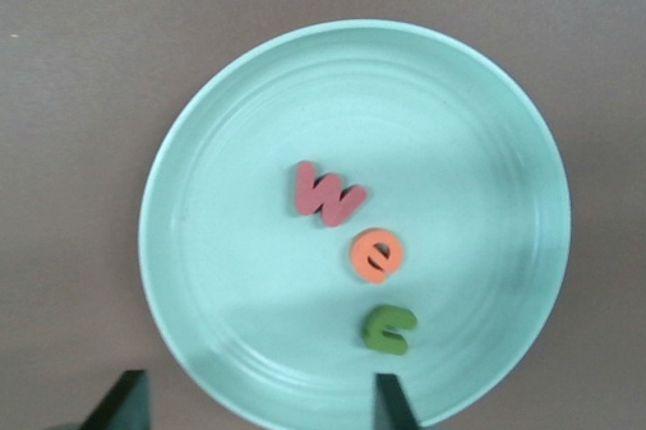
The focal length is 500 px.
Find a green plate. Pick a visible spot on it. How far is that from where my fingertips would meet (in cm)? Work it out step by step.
Where the fingertips would meet: at (264, 393), depth ≈ 16.4 cm
Green plate: at (217, 161), depth ≈ 23.1 cm
Forward = object depth - fingertip depth = 23.1 - 16.4 = 6.7 cm
Right of the fingertips ≈ -2.6 cm
Down from the fingertips ≈ -8.4 cm
Straight-line distance = √(forward² + right² + down²) = √(6.7² + (-2.6)² + (-8.4)²) = 11.1 cm
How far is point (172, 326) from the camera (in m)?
0.229
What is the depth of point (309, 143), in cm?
23.4
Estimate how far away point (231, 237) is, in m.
0.240
